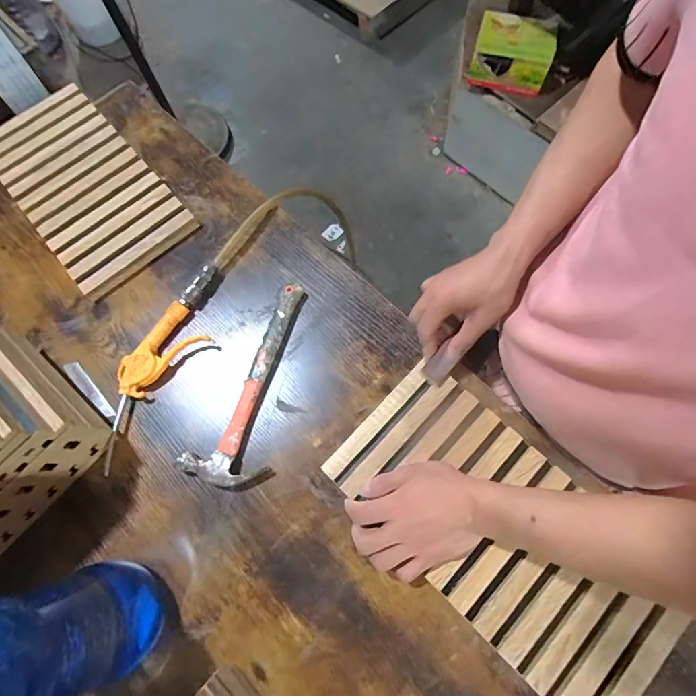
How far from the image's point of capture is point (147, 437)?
503 mm

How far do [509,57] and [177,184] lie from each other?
1249 millimetres

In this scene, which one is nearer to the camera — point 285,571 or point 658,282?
point 658,282

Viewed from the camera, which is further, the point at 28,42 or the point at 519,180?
the point at 519,180

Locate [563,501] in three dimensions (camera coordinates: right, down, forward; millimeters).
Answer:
(180, 128, 337)

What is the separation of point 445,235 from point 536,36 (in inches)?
27.00

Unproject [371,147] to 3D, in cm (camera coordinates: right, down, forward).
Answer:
(10.8, -93.7, 188.2)

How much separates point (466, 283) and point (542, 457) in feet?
0.694

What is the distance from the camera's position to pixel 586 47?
1.403 metres

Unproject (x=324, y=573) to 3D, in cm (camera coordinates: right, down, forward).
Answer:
(-2.6, 25.1, 44.8)

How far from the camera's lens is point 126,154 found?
0.624m

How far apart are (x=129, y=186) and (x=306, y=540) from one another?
0.558 meters

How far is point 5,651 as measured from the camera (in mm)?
284

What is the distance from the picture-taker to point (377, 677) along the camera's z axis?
413 mm

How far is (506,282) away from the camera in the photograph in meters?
0.422

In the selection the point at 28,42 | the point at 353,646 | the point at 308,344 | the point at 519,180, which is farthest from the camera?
the point at 519,180

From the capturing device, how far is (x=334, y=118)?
1928mm

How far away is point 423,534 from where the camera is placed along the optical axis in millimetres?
395

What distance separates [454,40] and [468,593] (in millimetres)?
2464

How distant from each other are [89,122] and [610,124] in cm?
72.8

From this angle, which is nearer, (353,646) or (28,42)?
(353,646)

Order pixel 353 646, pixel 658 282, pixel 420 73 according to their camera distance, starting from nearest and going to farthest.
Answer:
pixel 658 282, pixel 353 646, pixel 420 73

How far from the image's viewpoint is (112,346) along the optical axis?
544 millimetres
